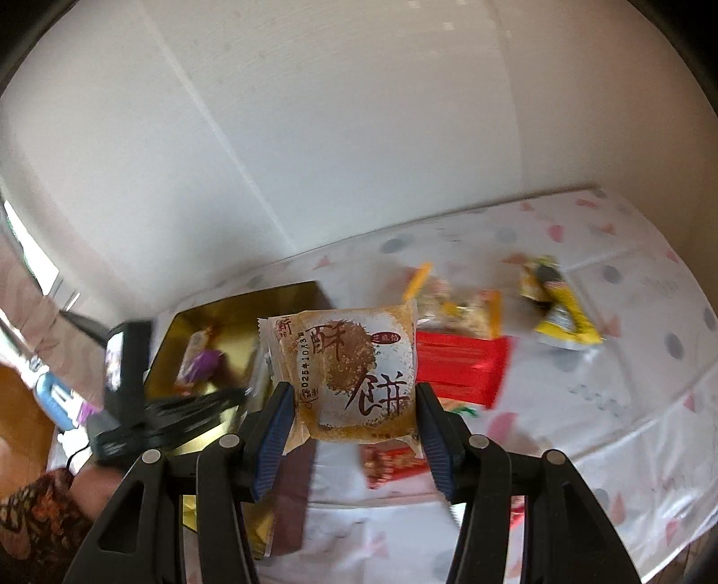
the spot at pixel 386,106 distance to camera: 261 mm
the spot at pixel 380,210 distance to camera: 367 mm
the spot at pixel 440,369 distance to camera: 192 mm
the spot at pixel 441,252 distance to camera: 305 mm
